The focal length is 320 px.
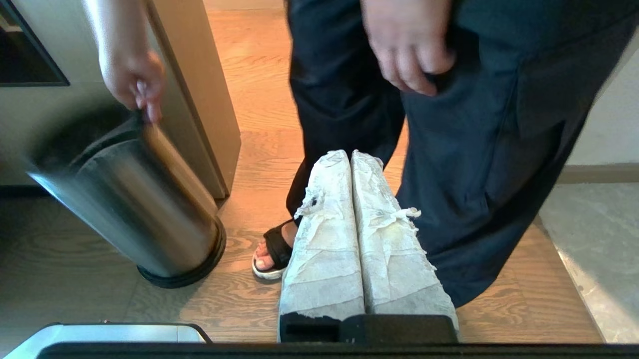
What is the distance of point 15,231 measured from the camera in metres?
0.904

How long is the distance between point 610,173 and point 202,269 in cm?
117.4

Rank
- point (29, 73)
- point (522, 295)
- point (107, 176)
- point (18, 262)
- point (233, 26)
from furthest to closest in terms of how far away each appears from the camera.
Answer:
1. point (233, 26)
2. point (18, 262)
3. point (522, 295)
4. point (29, 73)
5. point (107, 176)

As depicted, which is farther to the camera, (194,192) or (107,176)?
(194,192)

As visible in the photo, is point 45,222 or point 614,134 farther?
point 45,222

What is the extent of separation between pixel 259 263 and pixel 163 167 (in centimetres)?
33.7

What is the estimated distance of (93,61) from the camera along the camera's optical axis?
629 mm

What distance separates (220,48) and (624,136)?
1548 mm

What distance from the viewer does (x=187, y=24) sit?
2.239ft

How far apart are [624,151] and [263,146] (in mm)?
1062

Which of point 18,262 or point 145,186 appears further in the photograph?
point 18,262

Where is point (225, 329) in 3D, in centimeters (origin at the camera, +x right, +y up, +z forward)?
(-21.5, -33.6, 72.9)

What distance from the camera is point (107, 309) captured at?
0.766 meters

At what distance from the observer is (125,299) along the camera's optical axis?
2.555 feet

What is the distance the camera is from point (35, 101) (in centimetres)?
70.3

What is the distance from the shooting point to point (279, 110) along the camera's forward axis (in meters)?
1.231

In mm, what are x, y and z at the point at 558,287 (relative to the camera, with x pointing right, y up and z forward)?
(569, -252, 761)

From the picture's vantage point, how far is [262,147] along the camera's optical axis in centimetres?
110.1

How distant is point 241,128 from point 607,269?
1.145 m

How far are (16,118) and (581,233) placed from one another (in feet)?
4.710

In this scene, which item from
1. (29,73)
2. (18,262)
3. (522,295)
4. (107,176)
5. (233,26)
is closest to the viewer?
(107,176)

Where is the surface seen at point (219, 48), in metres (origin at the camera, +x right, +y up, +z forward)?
(-0.486, 0.644, 1.539)

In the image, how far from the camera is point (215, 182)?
89.6 centimetres
